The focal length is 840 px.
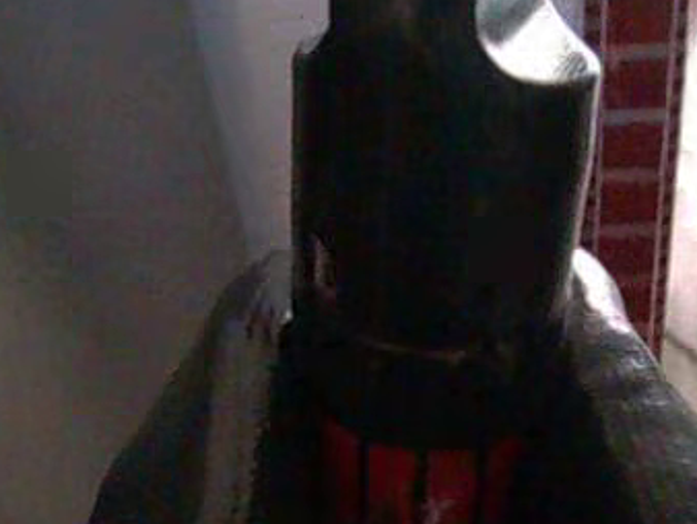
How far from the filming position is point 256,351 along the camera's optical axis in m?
0.071

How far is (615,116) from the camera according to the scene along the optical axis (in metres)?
0.641

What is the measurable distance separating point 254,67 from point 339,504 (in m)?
0.663

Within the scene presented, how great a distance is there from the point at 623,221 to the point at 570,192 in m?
0.656

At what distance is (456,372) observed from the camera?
0.218 feet

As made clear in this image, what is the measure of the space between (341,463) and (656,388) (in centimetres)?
2.7

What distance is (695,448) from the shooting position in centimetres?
6.4

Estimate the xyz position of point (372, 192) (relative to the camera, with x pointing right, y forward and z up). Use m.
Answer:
(0.002, 0.061, 0.005)

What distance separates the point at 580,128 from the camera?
0.063 meters

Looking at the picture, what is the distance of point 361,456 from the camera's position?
0.072 metres

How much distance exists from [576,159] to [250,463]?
0.034m

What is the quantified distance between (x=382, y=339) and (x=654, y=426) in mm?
22

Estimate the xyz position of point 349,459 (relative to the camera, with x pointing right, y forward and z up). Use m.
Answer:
(0.000, 0.073, -0.017)

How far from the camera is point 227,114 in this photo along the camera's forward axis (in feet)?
2.275

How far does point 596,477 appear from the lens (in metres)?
0.065

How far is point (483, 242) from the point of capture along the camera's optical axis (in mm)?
61

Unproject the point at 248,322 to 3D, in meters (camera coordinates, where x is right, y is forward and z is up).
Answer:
(-0.009, 0.074, -0.005)
